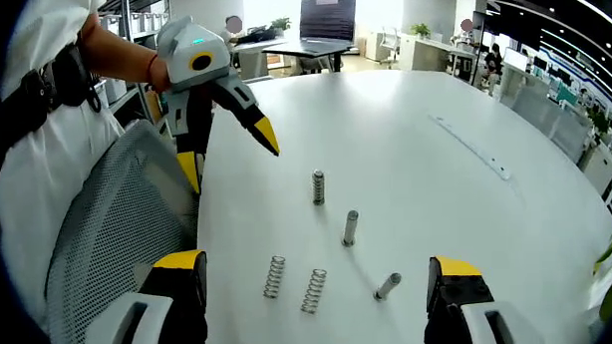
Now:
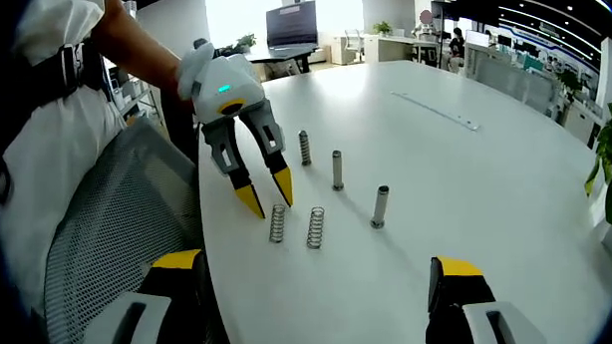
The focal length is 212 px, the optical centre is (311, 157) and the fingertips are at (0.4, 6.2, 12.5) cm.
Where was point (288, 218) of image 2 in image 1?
[287, 271]
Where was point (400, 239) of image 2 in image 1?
[400, 316]
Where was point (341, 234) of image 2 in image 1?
[342, 299]
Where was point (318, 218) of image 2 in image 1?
[319, 279]
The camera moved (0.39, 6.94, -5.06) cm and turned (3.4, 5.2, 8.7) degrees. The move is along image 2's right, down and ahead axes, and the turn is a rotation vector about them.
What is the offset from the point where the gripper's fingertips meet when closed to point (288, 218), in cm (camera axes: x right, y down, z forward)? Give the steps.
In image 1: (287, 271)
Lens distortion: too large to triangulate
Estimated depth: about 25.5 cm
Right of the camera: about -2.8 cm
Down from the camera: about 7.6 cm
From the fingertips = (right, down, depth) - fingertips = (-2.8, 7.6, 25.5) - (0.4, 6.2, 12.5) = (-3.2, 1.4, 13.0) cm
Would closing now pinch that exact spot? no
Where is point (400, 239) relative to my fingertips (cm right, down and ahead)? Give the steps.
In image 1: (400, 316)
Lens distortion: too large to triangulate
Estimated depth: about 21.1 cm
Right of the camera: about 10.0 cm
Down from the camera: about 9.3 cm
From the fingertips = (right, down, depth) - fingertips = (10.0, 9.3, 21.1) - (0.4, 6.2, 12.5) = (9.6, 3.1, 8.6) cm
Would closing now pinch that exact spot? no
